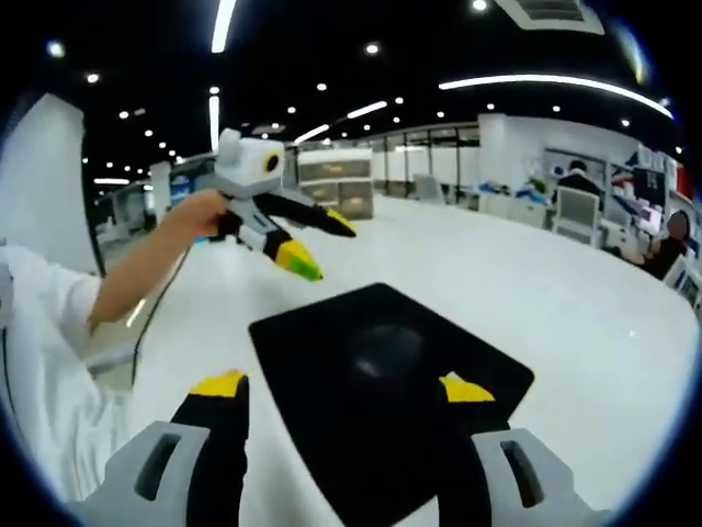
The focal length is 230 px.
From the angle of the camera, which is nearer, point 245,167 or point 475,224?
point 245,167

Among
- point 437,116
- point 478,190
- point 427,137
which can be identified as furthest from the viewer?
point 427,137

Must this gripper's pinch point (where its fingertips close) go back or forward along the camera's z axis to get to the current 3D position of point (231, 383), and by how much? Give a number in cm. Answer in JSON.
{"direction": "back", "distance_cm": 4.0}

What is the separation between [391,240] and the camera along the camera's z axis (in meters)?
0.538

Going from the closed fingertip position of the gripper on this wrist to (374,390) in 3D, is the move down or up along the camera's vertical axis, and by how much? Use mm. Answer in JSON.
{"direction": "down", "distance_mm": 42}

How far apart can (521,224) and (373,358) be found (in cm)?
90.3

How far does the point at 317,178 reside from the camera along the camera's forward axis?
0.666 metres

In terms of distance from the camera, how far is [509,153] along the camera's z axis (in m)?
3.509

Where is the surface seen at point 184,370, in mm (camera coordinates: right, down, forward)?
(-170, 104, 187)

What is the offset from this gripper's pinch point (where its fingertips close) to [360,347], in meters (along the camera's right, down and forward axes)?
(0.001, 0.007, 0.055)

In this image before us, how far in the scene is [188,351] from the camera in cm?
21.4

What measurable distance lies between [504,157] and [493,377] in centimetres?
539.2

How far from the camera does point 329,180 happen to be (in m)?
0.670

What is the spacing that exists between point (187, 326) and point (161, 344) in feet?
0.154

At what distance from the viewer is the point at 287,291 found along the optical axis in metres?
0.340

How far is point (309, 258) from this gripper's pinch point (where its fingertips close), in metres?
0.125

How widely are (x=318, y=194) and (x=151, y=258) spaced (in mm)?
527

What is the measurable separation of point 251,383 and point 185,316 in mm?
184

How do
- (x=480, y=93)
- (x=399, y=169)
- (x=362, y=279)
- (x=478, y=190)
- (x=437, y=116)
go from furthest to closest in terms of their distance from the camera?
(x=399, y=169) > (x=437, y=116) > (x=480, y=93) > (x=478, y=190) > (x=362, y=279)

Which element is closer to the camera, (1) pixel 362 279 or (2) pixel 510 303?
(2) pixel 510 303

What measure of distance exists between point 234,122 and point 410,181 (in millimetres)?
4935

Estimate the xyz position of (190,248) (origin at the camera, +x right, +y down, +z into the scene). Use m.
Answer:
(-0.498, -0.074, 0.624)

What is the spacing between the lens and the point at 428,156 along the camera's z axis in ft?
17.717

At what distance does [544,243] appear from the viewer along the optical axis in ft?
1.662

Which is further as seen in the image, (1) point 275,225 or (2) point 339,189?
(2) point 339,189

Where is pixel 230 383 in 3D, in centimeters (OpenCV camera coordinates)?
(-5.2, 5.1, 8.7)

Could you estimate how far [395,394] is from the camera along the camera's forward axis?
0.166 metres
